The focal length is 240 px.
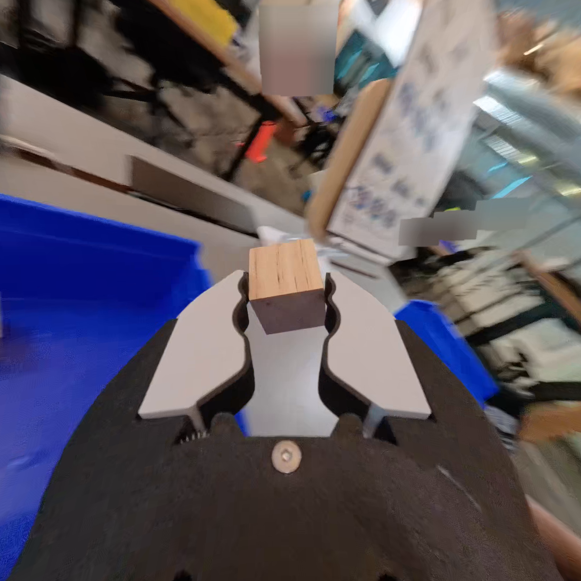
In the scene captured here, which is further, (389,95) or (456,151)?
(456,151)

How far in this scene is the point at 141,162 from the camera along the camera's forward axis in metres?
0.432

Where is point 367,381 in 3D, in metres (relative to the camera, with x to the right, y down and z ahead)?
(0.022, 0.026, 0.070)

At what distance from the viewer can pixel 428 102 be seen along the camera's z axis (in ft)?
1.297

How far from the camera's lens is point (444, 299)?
475.1 cm

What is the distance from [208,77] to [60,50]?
0.787m

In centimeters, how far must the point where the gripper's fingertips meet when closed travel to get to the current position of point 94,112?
213.9

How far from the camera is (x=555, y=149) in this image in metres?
4.103

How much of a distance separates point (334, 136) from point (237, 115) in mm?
1783

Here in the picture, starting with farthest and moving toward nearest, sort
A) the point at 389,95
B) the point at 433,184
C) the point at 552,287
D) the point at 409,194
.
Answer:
the point at 552,287 > the point at 433,184 > the point at 409,194 > the point at 389,95

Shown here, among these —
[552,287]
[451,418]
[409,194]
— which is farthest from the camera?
[552,287]

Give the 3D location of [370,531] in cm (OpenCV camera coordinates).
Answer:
(1.3, 4.0, 4.1)

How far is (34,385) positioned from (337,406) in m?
0.244

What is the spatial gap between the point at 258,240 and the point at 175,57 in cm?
175.2

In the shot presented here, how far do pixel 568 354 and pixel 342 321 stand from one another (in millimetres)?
7314

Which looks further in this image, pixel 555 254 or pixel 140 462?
pixel 555 254

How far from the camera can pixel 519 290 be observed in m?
1.871

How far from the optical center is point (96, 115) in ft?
4.967

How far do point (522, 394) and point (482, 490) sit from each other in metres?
0.519

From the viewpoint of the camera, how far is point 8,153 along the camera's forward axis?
11.32 inches

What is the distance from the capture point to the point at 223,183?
580 mm

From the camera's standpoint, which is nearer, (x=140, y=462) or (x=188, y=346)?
(x=140, y=462)

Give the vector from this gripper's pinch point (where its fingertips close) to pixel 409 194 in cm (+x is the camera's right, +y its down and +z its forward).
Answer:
(23.5, -17.8, 33.3)

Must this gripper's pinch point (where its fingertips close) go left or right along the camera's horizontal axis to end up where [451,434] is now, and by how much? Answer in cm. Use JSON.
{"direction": "right", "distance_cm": 3.9}

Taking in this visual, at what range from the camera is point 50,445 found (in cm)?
17.6

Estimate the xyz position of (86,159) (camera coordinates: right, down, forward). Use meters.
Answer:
(-0.299, -0.192, 0.357)

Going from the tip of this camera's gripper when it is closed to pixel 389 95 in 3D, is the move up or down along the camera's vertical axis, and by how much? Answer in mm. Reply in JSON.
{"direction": "up", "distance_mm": 260}
